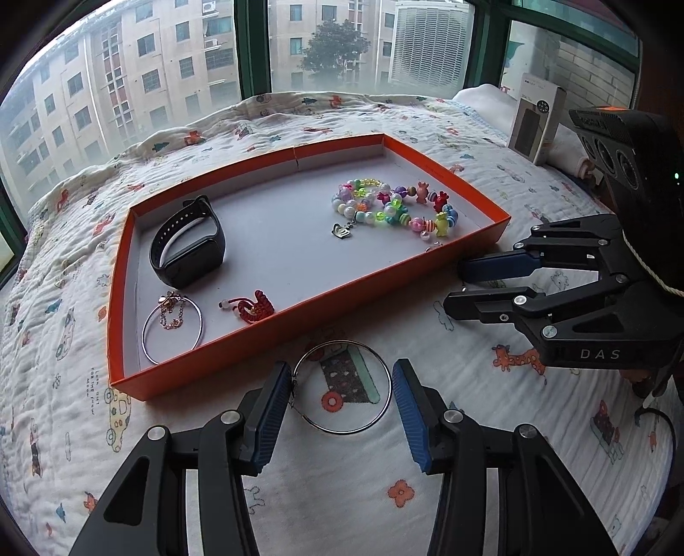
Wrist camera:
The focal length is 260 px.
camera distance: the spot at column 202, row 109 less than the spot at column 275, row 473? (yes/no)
No.
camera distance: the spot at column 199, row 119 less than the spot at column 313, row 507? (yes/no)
No.
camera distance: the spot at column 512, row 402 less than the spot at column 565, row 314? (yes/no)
No.
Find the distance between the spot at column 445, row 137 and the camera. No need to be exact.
Approximately 357 millimeters.
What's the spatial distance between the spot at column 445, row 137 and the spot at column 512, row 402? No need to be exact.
Approximately 411 millimeters.
